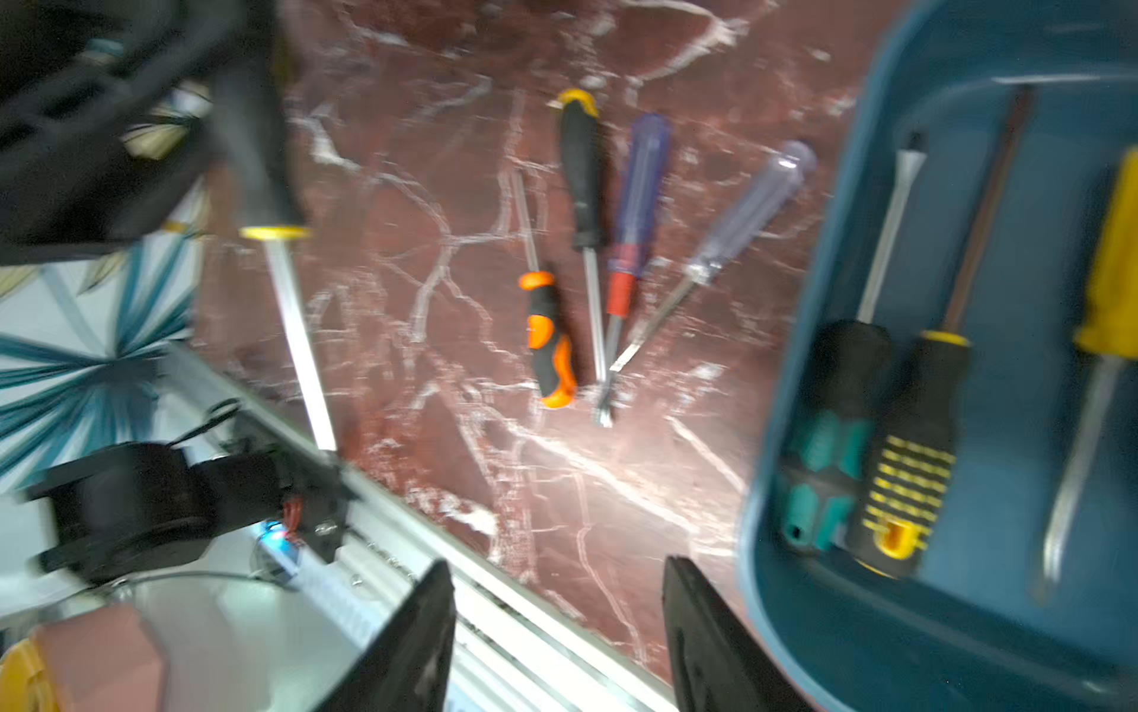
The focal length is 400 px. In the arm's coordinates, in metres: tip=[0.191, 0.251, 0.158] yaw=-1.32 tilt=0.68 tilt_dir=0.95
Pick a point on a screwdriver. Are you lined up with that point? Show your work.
Screwdriver: at (551, 347)
Going straight down, the gripper lands at: (683, 456)
Offset right in the picture ~ -0.072 m
Offset up in the picture ~ 0.058 m
Picture right, in the arm's axes = (cos(yaw), sin(yaw)) = (cos(-1.32), sin(-1.32)) = (0.248, -0.969)
Picture up, in the arm's axes = (-sin(yaw), cos(yaw)) = (0.969, 0.248)
Move = offset right * picture right + offset up * picture up = -0.072 * (0.248, -0.969) + 0.058 * (0.969, 0.248) = (0.038, 0.084) m
Target = tip + move = (0.191, 0.251) + (0.038, 0.084) = (0.229, 0.335) m
Length of the move = sqrt(0.038**2 + 0.084**2) = 0.092 m
Lined up (within 0.02 m)? 0.092 >= 0.02, so no
